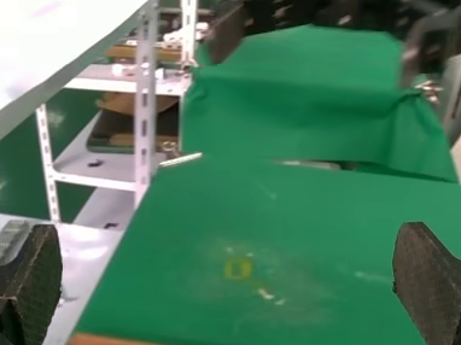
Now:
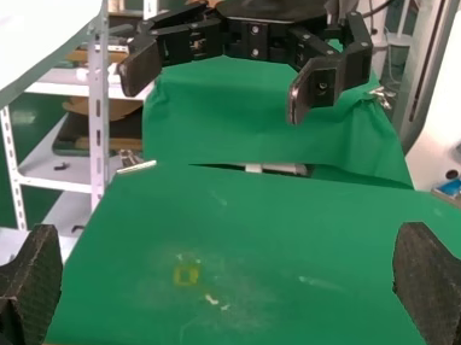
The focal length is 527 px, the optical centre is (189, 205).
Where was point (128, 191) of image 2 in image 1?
[174, 183]
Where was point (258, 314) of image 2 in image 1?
[315, 309]
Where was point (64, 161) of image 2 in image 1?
[98, 157]
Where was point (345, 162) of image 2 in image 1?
[389, 159]
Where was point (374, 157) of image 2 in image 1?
[420, 154]
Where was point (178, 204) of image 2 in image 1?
[224, 197]
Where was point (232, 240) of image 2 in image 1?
[283, 234]
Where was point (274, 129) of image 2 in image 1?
[315, 125]
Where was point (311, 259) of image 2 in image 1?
[367, 254]
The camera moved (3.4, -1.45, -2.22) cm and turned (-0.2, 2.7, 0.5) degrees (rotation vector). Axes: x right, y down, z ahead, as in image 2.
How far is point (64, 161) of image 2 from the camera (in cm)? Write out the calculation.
Match in image 1: (98, 157)
Lens distortion: small
Without the rotation = (98, 157) rotated by (0.2, -2.7, -0.5) degrees = (72, 156)
Parallax in x = 72 − 64 = 8 px, too small to triangulate
Estimated depth ≈ 187.8 cm
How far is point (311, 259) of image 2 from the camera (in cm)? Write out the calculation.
Match in image 1: (367, 254)
Lens distortion: small
Without the rotation = (367, 254) rotated by (0.2, -2.7, -0.5) degrees = (340, 250)
Parallax in x = 340 − 311 = 29 px
Pixels from centre = 340 − 189 = 151 px
Depth = (focal length × move right − pixels from centre × move ahead) ÷ parallax = (527 × 3.4 − 151 × (-2.22)) ÷ 29 = (1791.8 − (-335.22)) ÷ 29 = 2127.02 ÷ 29 = 73.3 cm
